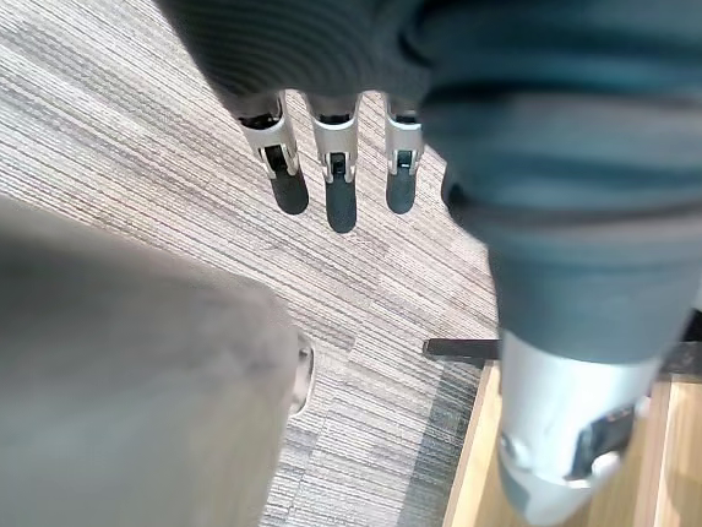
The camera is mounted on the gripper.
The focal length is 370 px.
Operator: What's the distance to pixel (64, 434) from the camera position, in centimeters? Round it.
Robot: 11 cm
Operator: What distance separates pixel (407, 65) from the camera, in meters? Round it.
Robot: 0.06 m
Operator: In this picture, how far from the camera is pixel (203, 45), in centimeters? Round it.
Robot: 7 cm
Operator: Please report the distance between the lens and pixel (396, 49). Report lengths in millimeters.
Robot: 57 mm
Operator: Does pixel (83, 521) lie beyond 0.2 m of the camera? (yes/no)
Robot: No
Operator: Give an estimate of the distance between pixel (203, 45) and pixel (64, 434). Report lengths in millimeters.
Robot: 111 mm
